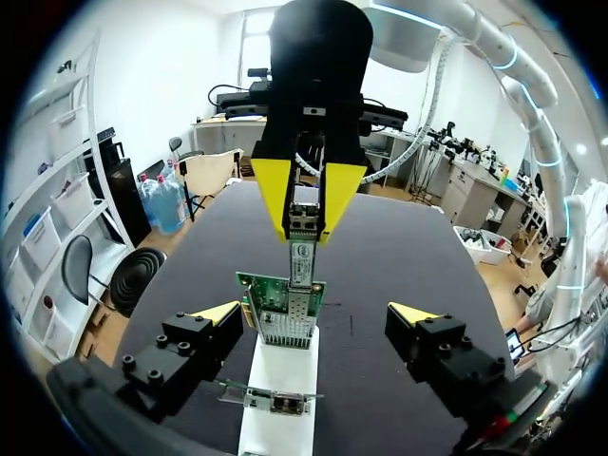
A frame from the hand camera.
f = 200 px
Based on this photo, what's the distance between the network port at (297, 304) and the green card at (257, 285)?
3.3 centimetres

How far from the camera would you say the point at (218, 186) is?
128.0 centimetres

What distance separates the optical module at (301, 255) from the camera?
11.3 centimetres

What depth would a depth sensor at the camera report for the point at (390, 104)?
216.8 centimetres

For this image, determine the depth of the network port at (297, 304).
14.3 centimetres

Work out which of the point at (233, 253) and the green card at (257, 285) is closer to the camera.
the green card at (257, 285)

